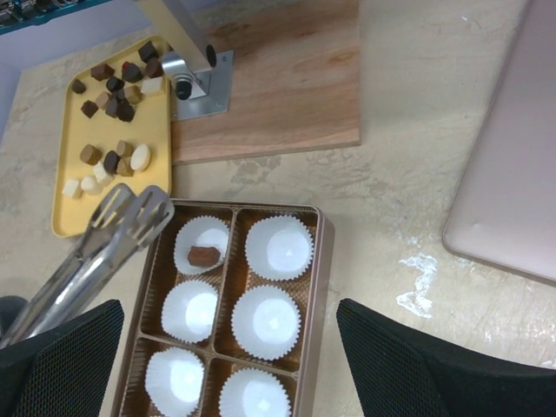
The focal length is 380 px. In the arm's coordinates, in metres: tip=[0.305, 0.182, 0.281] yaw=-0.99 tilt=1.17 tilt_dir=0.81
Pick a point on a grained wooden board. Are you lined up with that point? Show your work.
Grained wooden board: at (294, 104)
Spot straight below the gripper: (357, 338)
Offset right in the image ≈ -0.038 m
Offset up in the image ≈ 0.275 m
Image right, in the arm's axes = (cos(yaw), sin(yaw)) = (cos(-0.99), sin(-0.99)) = (0.549, -0.836)
Image up, in the arm's axes = (-sin(yaw), cos(yaw)) = (0.836, 0.549)
Move = offset right × image right + offset up × image up = -0.038 × (0.549, -0.836) + 0.275 × (0.836, 0.549) = (0.209, 0.183) m
New position = tip + move = (0.305, 0.182) + (0.209, 0.183) = (0.514, 0.365) m
Distance to move = √(0.209² + 0.183²) = 0.278 m
Lined up (within 0.02 m)? 0.278 ≥ 0.02, so no
